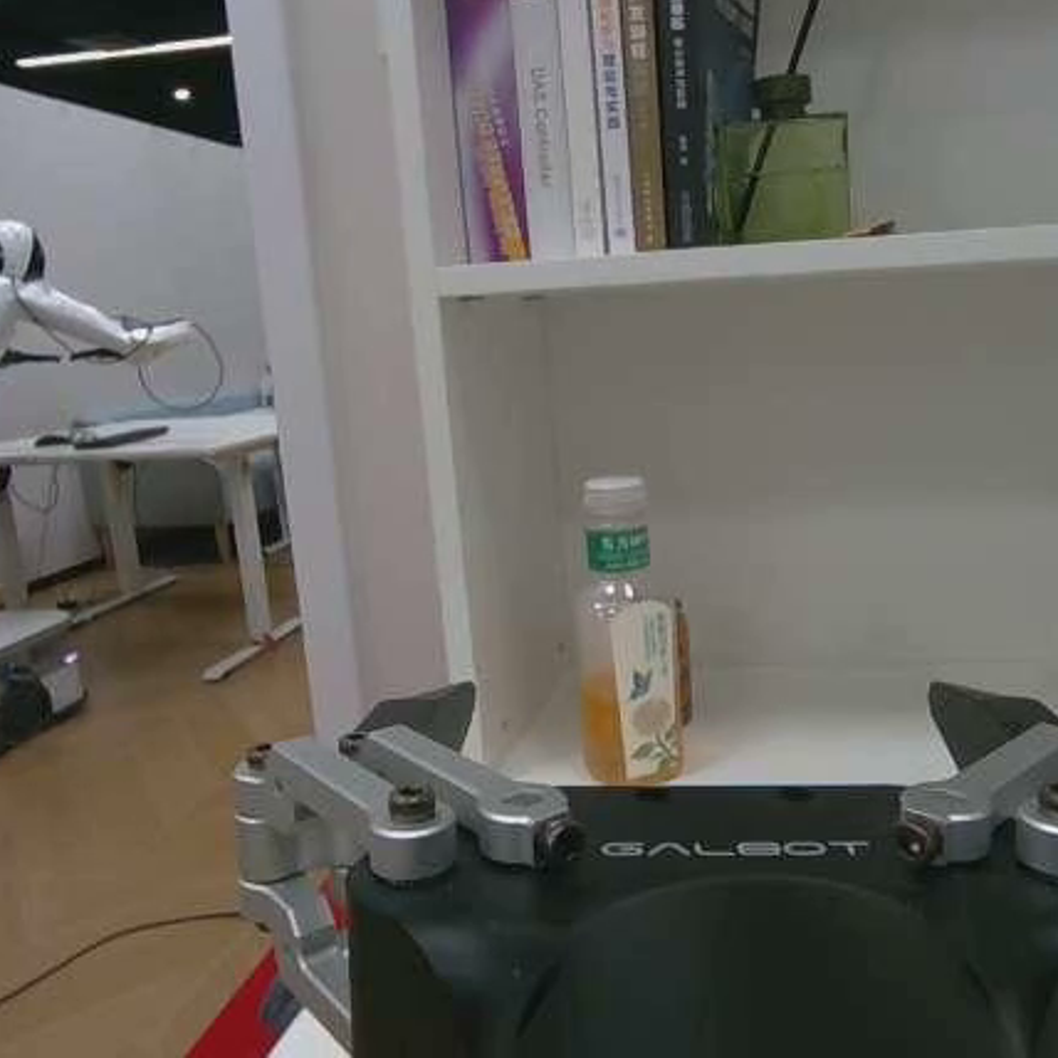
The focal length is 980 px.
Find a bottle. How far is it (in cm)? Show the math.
Position in the image: (626, 631)
Opposite edges: (576, 633), (675, 628)
Size in the image = sqrt((675 - 576)^2 + (633 - 628)^2) = 99 px
Real size: about 6.5 cm
Depth = focal length * real size / size in the image = 980 * 6.5 / 99 = 64.3 cm
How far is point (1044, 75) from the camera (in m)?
0.735
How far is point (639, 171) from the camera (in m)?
0.615
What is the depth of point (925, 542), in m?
0.814
